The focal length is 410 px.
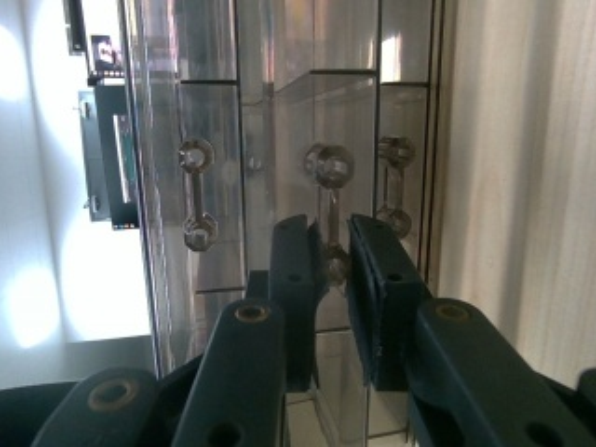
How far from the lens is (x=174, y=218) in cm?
13.6

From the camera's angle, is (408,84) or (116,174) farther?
(116,174)

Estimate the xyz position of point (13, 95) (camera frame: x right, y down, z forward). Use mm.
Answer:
(-2263, -1017, 3156)

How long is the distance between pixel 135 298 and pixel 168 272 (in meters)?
3.885

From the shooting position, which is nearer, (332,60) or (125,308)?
(332,60)

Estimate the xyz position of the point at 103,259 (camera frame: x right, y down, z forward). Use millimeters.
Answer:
(-1737, 324, 3565)

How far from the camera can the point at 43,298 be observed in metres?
3.478

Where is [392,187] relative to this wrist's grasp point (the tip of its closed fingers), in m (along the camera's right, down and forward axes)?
(0.026, -0.021, 0.032)

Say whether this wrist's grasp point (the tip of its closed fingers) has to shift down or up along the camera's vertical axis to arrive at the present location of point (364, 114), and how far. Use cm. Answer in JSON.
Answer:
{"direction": "up", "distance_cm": 4.2}

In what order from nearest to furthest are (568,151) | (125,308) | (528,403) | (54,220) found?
1. (528,403)
2. (568,151)
3. (54,220)
4. (125,308)

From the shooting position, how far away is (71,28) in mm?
3207

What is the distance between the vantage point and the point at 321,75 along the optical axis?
0.115 m

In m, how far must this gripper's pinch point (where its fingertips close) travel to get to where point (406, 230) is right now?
0.050

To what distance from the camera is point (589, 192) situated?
91 millimetres

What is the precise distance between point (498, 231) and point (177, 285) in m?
0.105

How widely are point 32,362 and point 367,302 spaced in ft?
13.470

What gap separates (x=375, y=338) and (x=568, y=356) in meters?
0.057

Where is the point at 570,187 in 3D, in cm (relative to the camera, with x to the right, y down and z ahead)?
(6.4, -0.9, 9.6)

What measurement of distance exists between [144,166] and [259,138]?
0.127 feet

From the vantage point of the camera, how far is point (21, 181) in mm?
3236

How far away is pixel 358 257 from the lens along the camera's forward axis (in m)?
0.091

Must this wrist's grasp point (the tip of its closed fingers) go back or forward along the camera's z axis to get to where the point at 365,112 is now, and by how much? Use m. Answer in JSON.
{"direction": "forward", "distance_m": 0.019}

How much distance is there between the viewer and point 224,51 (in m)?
0.127

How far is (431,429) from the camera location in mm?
63

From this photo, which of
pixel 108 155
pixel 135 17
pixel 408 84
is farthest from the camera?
pixel 108 155

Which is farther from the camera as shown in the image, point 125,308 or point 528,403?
point 125,308

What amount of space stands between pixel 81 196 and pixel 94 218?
0.716 ft
